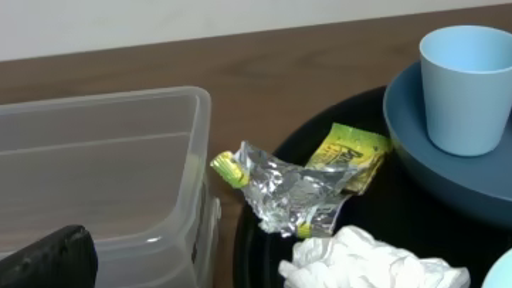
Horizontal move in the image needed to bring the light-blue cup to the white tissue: left.
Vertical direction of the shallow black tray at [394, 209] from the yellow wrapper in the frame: down
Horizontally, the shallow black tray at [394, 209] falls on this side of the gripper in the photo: right
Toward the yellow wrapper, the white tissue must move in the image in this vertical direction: up.
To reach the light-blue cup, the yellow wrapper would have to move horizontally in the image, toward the right.
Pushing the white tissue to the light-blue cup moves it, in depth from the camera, farther
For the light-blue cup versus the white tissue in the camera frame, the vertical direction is up.
